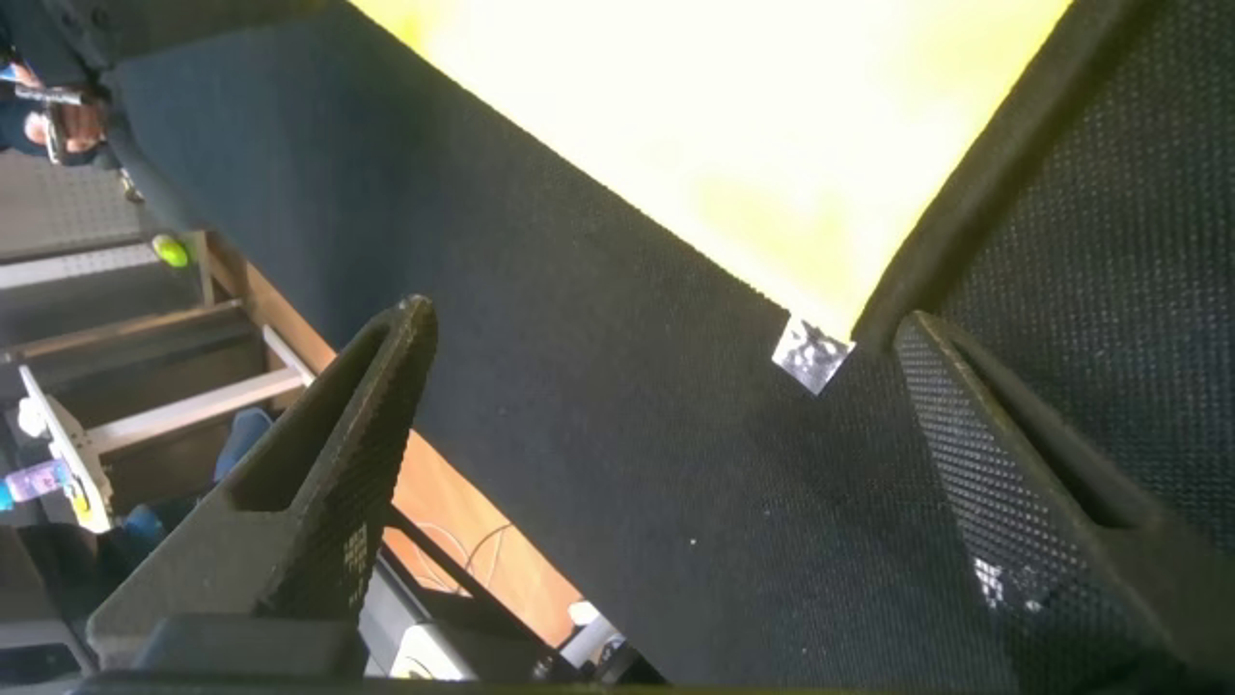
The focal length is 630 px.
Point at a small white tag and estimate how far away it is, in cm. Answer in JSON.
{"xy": [807, 356], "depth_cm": 18.4}
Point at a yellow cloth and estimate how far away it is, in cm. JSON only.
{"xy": [778, 118], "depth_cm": 16.2}
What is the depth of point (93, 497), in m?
1.587
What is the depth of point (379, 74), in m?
0.275
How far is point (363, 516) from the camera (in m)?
0.095
